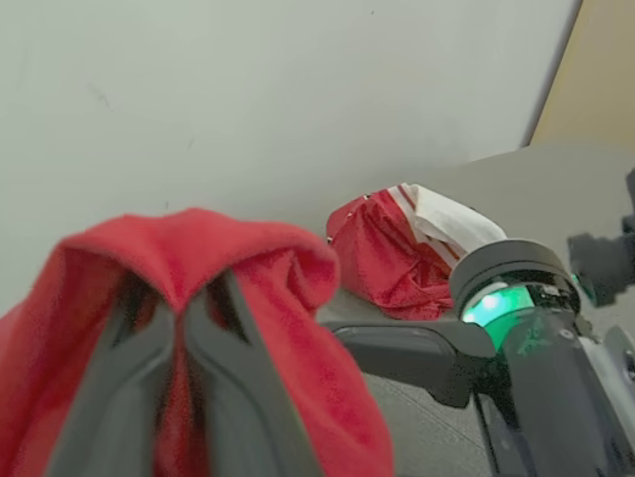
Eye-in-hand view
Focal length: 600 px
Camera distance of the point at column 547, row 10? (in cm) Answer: 140.8 cm
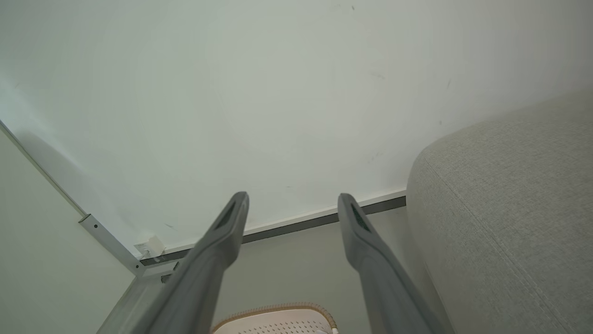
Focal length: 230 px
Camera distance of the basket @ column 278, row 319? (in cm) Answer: 49.6 cm
